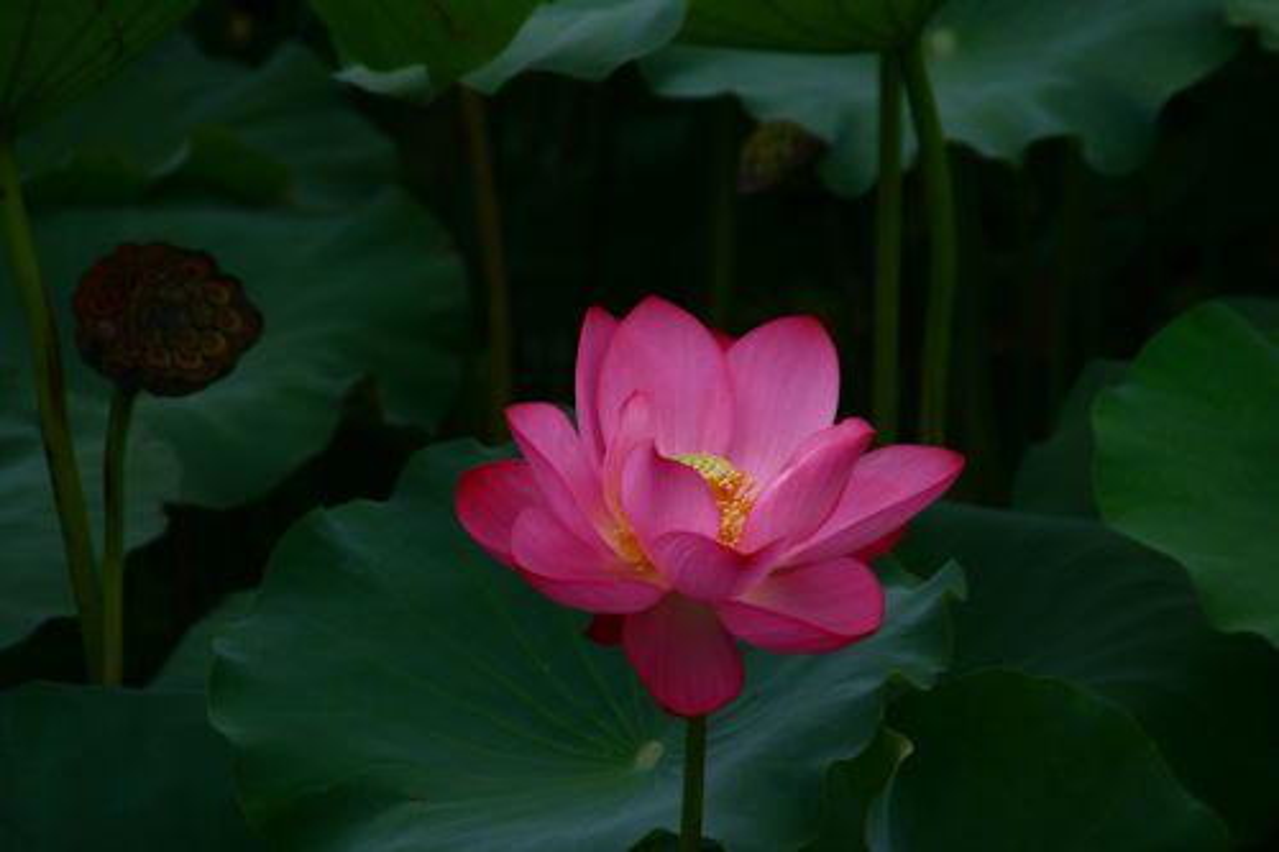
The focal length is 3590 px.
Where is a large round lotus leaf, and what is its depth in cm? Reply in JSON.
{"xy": [507, 699], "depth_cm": 179.6}
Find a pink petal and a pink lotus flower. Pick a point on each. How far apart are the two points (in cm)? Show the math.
Pink petal: at (881, 500), depth: about 150.6 cm
Pink lotus flower: at (704, 497), depth: about 147.7 cm
Offset in the image plane: about 7.5 cm
Depth offset = 150.6 - 147.7 = 2.9 cm
Distance = sqrt(offset in the image plane^2 + depth offset^2) = sqrt(7.5^2 + 2.9^2) = 8.0 cm
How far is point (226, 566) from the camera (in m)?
2.90
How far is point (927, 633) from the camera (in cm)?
175.9
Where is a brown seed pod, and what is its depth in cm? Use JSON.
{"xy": [162, 318], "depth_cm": 195.2}
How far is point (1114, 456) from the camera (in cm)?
197.3
